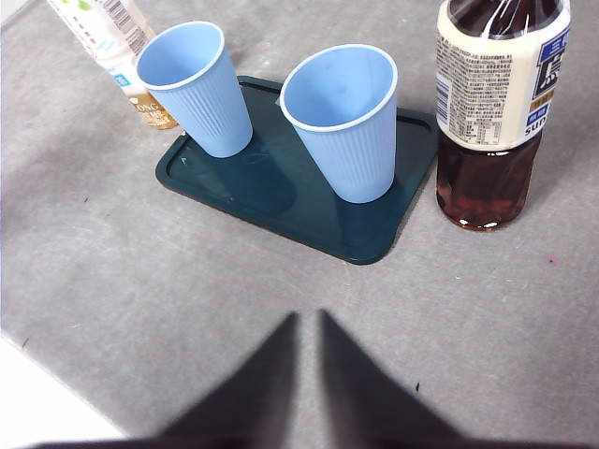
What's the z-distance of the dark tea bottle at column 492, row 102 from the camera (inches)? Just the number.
8.2
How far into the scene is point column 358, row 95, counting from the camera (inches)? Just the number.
13.5
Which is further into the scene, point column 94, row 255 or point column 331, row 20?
point column 331, row 20
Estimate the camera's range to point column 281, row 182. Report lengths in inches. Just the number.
15.8
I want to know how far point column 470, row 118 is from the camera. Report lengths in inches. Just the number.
8.7
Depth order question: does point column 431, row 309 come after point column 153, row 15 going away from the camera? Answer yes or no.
No.
